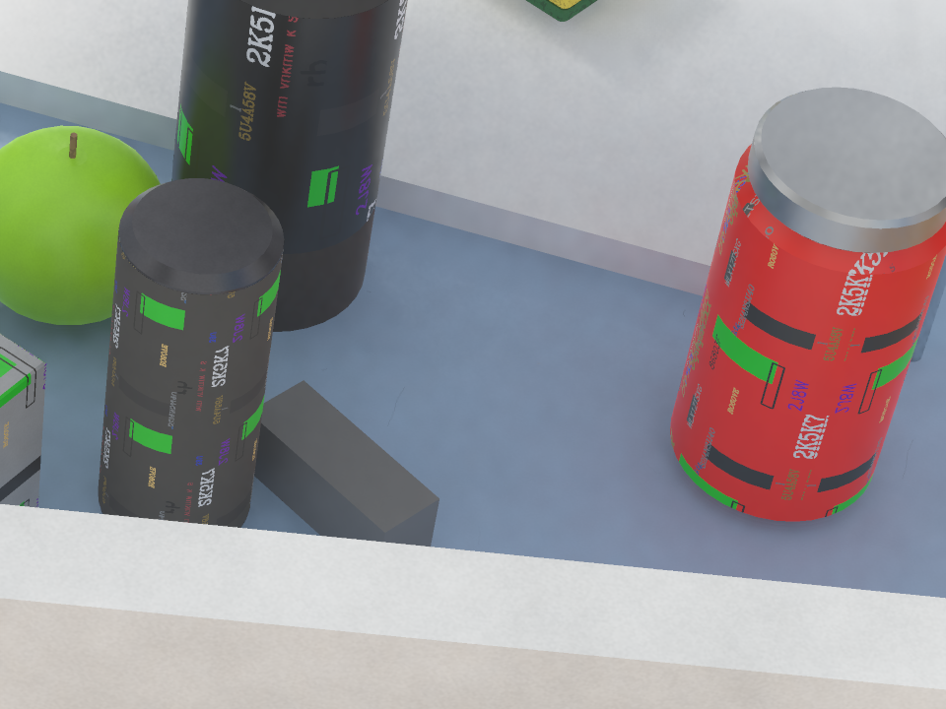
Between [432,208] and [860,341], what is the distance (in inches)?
8.59

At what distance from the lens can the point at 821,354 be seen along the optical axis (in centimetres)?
108.7

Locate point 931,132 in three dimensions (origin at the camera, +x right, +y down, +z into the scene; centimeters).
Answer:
(15.5, -7.5, 108.5)

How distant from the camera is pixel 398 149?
48.97 inches

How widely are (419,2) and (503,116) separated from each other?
0.074 m

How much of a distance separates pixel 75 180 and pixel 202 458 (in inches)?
5.00

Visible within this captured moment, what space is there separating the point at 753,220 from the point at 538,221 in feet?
0.562

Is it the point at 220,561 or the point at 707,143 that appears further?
the point at 707,143

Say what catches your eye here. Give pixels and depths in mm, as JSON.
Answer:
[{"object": "jar", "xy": [812, 303], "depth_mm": 1072}]

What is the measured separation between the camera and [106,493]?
3.600 ft

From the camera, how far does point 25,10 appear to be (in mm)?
1272

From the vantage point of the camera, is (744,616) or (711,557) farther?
(711,557)

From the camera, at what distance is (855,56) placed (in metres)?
1.323

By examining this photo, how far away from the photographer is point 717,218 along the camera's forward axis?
1.241 meters

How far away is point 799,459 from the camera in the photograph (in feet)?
3.685

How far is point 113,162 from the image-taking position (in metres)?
1.143

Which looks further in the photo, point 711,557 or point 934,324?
point 934,324

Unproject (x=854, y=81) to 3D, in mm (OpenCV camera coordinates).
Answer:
(156, -112, 1311)
